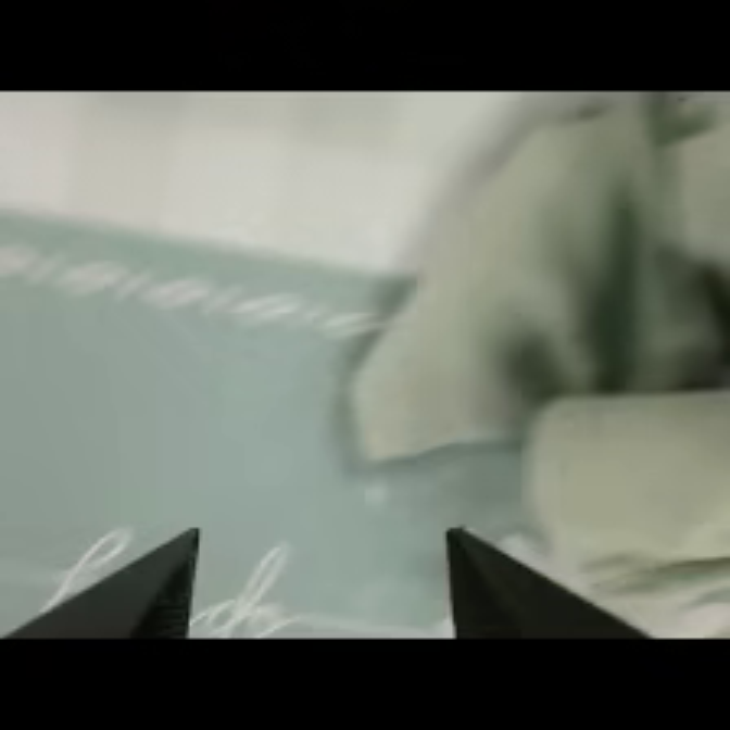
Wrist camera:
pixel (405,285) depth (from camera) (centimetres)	28.7
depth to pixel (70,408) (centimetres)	29.6
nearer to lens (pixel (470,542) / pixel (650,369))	pixel (470,542)
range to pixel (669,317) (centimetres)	28.7
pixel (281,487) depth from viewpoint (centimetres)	29.7
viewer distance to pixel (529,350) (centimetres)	28.7
